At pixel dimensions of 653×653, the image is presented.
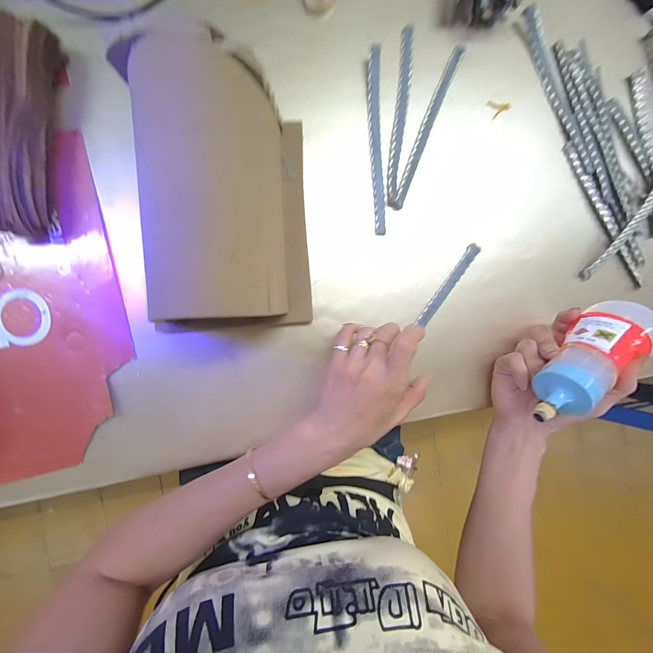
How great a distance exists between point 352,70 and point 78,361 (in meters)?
0.425

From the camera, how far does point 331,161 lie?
319 mm

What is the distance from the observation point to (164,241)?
222 mm

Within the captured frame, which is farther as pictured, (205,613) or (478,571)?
(478,571)

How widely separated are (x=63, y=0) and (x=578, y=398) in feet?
1.900

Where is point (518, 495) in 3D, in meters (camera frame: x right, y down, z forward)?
(0.203, 0.178, 0.307)

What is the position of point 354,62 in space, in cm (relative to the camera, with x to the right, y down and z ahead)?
(3.1, -29.0, 32.1)

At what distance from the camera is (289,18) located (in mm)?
306

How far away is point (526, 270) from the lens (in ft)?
1.111

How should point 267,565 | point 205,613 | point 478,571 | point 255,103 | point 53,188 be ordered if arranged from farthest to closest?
point 478,571
point 53,188
point 255,103
point 267,565
point 205,613

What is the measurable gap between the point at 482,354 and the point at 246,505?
0.292m

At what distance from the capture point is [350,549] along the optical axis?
0.211 m

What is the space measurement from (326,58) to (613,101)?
0.333 m

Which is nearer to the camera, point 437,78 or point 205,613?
point 205,613

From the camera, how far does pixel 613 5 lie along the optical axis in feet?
1.120

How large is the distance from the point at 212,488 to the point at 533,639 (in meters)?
0.329

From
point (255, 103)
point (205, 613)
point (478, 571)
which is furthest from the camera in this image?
point (478, 571)

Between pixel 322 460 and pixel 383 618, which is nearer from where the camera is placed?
pixel 383 618

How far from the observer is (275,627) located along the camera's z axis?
168 millimetres

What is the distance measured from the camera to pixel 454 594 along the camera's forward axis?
198mm

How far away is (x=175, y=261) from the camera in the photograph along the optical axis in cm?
22.7

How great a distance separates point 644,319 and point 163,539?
0.467m

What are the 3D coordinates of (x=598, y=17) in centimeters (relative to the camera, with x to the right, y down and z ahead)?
(32.0, -36.3, 34.3)
